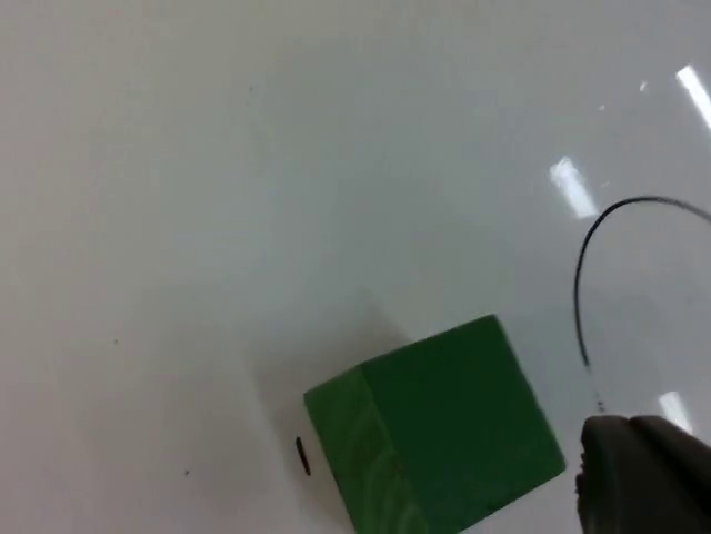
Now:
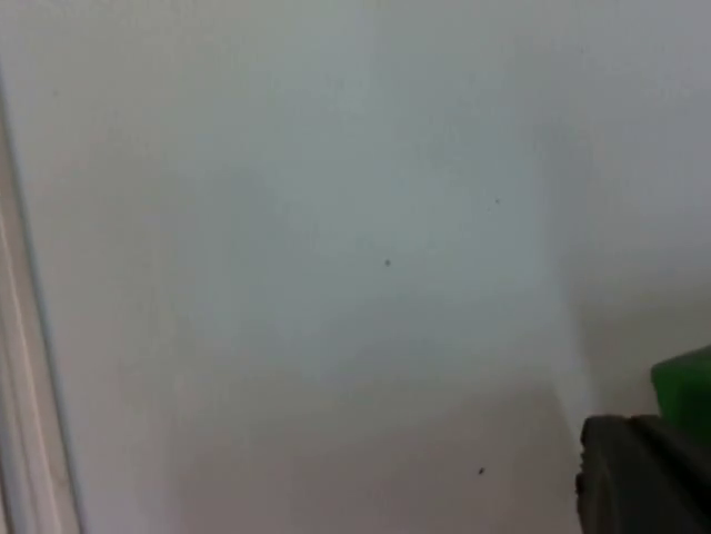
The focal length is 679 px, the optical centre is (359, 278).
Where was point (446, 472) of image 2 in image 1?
[174, 466]
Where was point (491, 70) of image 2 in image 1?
[204, 209]
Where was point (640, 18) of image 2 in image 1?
[305, 173]
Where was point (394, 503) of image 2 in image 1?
[137, 489]
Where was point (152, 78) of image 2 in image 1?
out of view
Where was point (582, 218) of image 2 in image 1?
[269, 297]
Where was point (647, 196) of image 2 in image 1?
[312, 281]
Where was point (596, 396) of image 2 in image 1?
[280, 409]
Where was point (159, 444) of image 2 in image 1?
out of view
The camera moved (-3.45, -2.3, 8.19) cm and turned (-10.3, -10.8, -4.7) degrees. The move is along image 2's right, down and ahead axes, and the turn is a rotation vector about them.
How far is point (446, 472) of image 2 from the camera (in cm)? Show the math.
In image 1: (174, 466)
Lens distortion: small
Corrected for the turn = (174, 466) rotated by (10.3, 10.8, 4.7) degrees = (301, 326)
Parallax in y = 326 - 472 = -146 px
Pixels from centre = 326 - 278 = 48 px
Depth = (focal length * move down - pixels from centre * move ahead) / parallax = (679 * (-2.3) - 48 * 8.19) / (-146) = (-1561.7 - 393.12) / (-146) = -1954.82 / (-146) = 13.4 cm
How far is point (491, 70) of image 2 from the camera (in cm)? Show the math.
In image 1: (204, 209)
Lens distortion: small
Corrected for the turn = (204, 209) rotated by (10.3, 10.8, 4.7) degrees = (343, 77)
Parallax in x = 343 - 491 = -148 px
Pixels from centre = 343 - 359 = -16 px
Depth = (focal length * move right - pixels from centre * move ahead) / parallax = (679 * (-3.45) - (-16) * 8.19) / (-148) = (-2342.55 - (-131.04)) / (-148) = -2211.51 / (-148) = 14.9 cm
